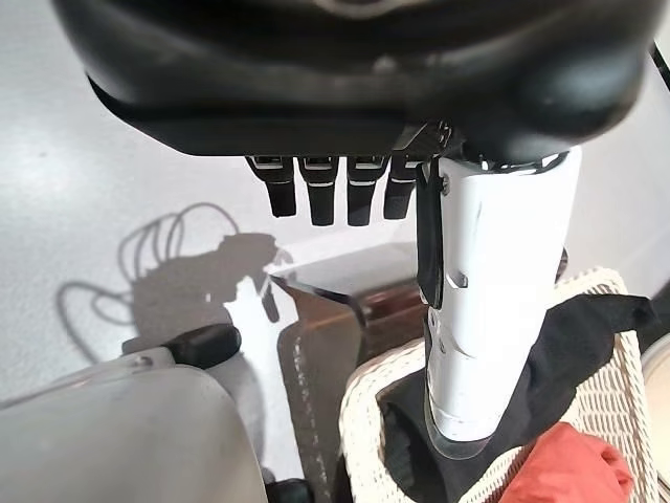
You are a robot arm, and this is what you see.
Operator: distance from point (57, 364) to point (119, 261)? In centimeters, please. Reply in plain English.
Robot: A string stretched from point (57, 364) to point (119, 261) would measure 15.9 centimeters.
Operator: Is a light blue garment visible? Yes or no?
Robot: no
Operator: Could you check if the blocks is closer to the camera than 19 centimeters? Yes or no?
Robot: I don't see the blocks anywhere in the frame.
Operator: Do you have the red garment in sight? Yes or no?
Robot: yes
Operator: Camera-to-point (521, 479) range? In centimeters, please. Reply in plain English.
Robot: The z-distance from the camera to point (521, 479) is 34.9 centimeters.
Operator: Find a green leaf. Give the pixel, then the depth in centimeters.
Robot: No green leaf in view, so I can't say.
